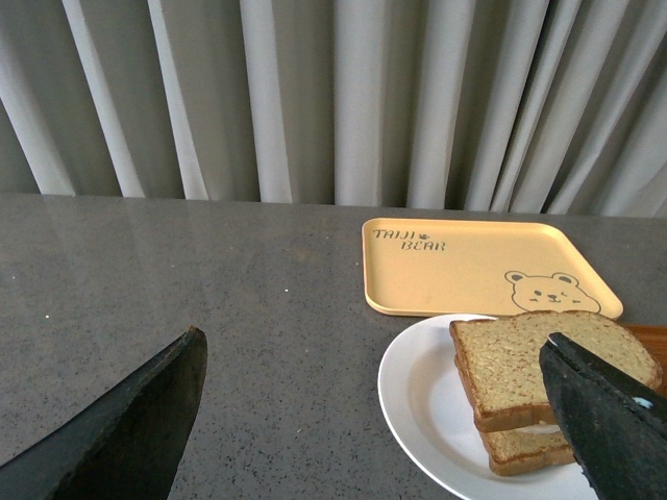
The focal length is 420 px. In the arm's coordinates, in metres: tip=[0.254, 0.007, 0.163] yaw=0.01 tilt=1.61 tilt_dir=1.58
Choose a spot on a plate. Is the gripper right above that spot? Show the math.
Plate: at (417, 385)
Spot straight below the gripper: below the image
Gap right in the image ≈ 0.077 m
Gap up in the image ≈ 0.203 m
Image right, in the arm's axes = (cos(yaw), sin(yaw)) = (cos(0.01), sin(0.01)) = (1.000, 0.010)
Image up, in the arm's axes = (-sin(yaw), cos(yaw)) = (-0.010, 1.000)
Move = gap right * image right + gap up * image up = 0.077 * (1.000, 0.010) + 0.203 * (-0.010, 1.000) = (0.075, 0.204) m
Goal = tip + move = (0.254, 0.007) + (0.075, 0.204) = (0.329, 0.211) m
Distance to move = sqrt(0.075^2 + 0.204^2) = 0.217 m
Lined up (within 0.02 m)? 0.217 >= 0.02, so no
